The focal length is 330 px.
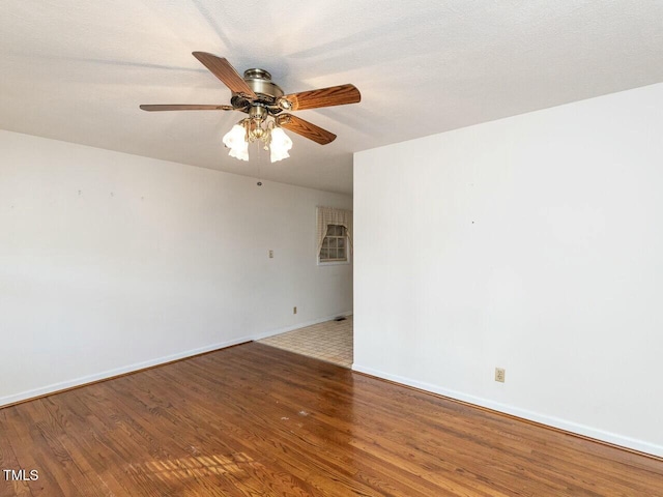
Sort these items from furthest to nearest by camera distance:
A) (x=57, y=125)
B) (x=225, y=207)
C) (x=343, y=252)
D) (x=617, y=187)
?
(x=343, y=252)
(x=225, y=207)
(x=57, y=125)
(x=617, y=187)

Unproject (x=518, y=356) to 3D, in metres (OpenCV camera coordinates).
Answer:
(1.44, 0.83, 2.54)

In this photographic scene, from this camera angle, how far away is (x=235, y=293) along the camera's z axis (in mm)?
4492

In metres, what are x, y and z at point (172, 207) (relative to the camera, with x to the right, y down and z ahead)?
(-1.86, -0.48, 3.87)

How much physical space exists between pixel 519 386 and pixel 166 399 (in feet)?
9.53

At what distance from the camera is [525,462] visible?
6.57 feet

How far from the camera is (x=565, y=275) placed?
92.9 inches

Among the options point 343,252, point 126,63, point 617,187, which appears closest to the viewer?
point 126,63

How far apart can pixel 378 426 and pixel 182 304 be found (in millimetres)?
2706

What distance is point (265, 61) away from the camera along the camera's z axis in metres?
1.75

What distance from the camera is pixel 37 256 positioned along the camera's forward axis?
2965 millimetres

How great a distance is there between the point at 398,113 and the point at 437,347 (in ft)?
6.58

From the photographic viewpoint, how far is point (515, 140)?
2.55 meters

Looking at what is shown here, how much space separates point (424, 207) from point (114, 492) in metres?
2.91

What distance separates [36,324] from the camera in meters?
2.96

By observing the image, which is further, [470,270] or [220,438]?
[470,270]

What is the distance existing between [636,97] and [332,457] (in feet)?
9.79

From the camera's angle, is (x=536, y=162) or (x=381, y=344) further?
(x=381, y=344)

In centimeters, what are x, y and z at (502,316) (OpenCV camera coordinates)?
(135, 54, 261)

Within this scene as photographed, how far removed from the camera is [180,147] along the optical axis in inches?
129

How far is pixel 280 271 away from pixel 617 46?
14.1ft

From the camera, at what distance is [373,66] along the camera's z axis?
183cm
